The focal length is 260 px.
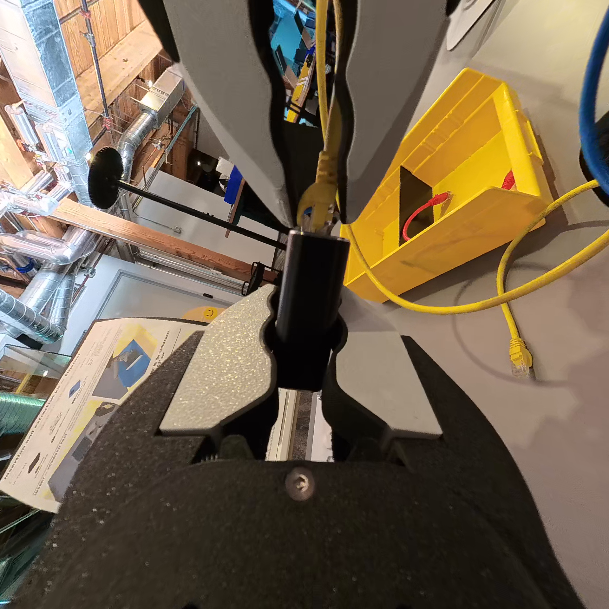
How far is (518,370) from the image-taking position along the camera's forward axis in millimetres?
246

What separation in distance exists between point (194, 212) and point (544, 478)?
2.161 metres

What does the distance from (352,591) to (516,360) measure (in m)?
0.290

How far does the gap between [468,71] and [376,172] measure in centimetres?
38.7

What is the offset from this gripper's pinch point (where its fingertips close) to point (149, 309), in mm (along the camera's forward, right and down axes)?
(3669, -2316, 77)

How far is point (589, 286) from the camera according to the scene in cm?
22.8

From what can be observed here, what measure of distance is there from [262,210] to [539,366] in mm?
2877

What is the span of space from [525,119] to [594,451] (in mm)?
346

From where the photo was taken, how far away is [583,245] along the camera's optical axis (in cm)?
24.0

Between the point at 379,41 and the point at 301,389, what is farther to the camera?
the point at 301,389

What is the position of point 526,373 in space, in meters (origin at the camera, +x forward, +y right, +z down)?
(0.243, 0.211, 0.066)

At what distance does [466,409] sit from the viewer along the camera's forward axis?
0.223ft

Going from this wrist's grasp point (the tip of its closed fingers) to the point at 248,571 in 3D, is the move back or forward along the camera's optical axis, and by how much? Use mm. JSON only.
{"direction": "back", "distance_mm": 105}

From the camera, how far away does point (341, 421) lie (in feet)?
0.234

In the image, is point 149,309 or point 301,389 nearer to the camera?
point 301,389

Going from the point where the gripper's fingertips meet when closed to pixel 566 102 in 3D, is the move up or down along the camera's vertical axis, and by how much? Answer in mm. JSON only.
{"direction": "up", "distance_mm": 225}

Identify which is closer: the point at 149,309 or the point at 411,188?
the point at 411,188

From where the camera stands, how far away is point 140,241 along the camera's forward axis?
109.94 inches

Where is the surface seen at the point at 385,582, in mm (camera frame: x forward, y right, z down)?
(38, 12, 42)

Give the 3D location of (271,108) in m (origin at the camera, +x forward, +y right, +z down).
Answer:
(0.073, -0.010, -0.056)

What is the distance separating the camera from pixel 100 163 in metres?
1.614

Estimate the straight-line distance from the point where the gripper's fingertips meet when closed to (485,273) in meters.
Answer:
0.290

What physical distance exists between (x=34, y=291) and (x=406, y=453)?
388.0 cm

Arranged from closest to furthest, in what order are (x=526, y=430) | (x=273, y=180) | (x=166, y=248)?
(x=273, y=180), (x=526, y=430), (x=166, y=248)

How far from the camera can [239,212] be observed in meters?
2.519

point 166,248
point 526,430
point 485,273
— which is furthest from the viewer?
point 166,248

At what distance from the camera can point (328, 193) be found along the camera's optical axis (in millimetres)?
91
